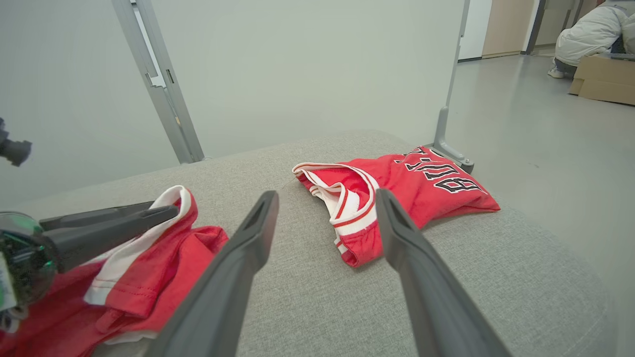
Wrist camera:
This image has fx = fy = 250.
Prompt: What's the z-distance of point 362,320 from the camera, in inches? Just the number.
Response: 7.8

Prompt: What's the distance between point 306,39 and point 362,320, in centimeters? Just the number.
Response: 71.9

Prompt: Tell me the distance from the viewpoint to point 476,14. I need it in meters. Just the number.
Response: 2.763

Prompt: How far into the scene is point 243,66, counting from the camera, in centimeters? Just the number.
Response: 67.4

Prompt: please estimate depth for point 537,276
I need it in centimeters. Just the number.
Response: 22.2

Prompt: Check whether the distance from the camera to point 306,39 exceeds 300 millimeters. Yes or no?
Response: yes

